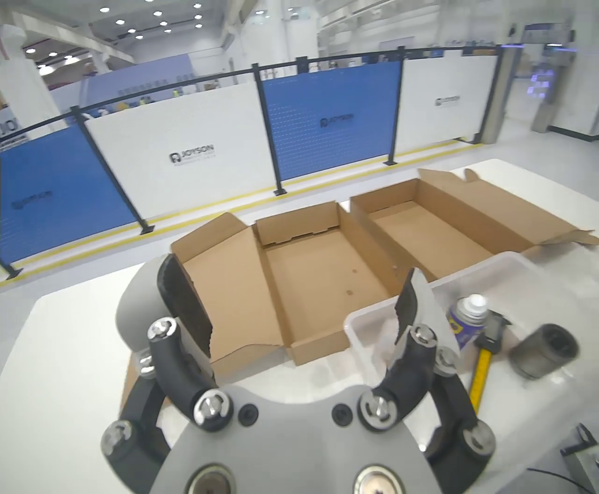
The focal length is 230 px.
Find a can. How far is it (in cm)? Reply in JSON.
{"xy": [466, 316], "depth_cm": 26.0}
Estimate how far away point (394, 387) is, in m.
0.069
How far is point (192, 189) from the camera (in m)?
2.291
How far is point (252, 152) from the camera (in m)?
2.249
